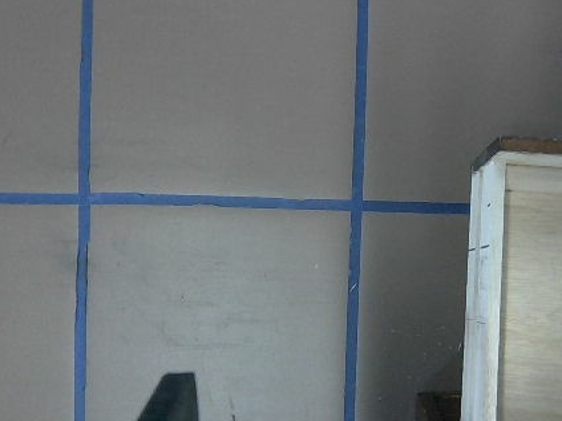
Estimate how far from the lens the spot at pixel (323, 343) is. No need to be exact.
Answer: The depth of the spot at pixel (323, 343) is 54 cm.
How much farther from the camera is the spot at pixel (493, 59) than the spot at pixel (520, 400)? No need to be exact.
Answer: The spot at pixel (493, 59) is farther from the camera than the spot at pixel (520, 400) by 13 cm.
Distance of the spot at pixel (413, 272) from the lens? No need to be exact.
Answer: The estimated depth of the spot at pixel (413, 272) from the camera is 54 cm.
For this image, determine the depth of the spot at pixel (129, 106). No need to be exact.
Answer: The camera sees the spot at pixel (129, 106) at a depth of 56 cm.
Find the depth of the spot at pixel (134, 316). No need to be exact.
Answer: The estimated depth of the spot at pixel (134, 316) from the camera is 56 cm.
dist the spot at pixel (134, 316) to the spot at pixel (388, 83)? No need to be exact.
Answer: Going straight from the spot at pixel (134, 316) to the spot at pixel (388, 83) covers 30 cm.
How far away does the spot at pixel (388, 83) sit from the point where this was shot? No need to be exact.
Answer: The spot at pixel (388, 83) has a depth from the camera of 54 cm.
